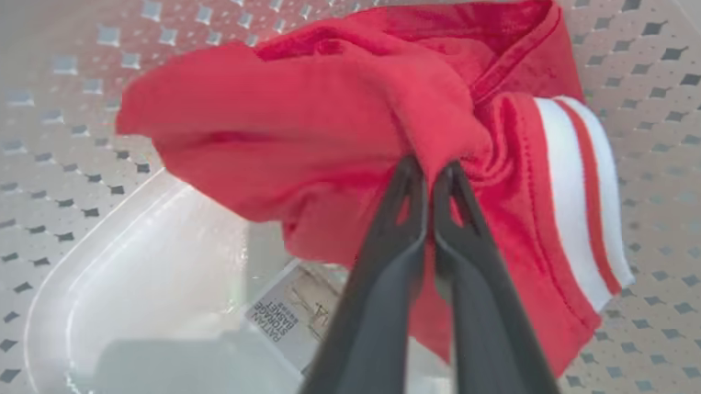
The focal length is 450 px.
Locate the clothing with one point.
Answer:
(324,106)

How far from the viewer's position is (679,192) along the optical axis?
0.193 meters

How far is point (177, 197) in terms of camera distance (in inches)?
8.33

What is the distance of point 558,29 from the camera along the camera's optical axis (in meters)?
0.174

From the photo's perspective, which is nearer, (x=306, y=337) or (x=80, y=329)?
(x=80, y=329)

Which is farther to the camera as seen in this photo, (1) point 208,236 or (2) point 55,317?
(1) point 208,236

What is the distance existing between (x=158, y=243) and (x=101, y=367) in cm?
5.3

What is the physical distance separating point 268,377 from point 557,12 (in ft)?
0.699

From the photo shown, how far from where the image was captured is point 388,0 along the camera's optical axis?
0.566ft

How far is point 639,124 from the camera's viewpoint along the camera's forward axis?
0.190m

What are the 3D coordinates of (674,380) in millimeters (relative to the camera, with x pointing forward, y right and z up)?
(186, 142, -82)

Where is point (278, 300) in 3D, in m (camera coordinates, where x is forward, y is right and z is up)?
(0.231, -0.033, -0.050)

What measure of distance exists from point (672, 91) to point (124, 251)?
242 millimetres

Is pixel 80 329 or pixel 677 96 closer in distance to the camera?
pixel 677 96

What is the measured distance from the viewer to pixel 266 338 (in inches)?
9.09

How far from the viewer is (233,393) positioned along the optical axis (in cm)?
22.8

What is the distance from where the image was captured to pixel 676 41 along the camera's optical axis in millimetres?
161

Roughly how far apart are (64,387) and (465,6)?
0.713 ft
